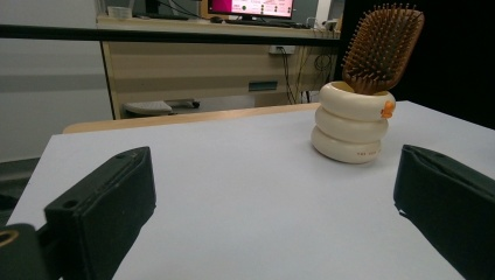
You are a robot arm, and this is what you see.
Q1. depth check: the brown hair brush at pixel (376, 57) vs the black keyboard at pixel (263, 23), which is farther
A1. The black keyboard is further away.

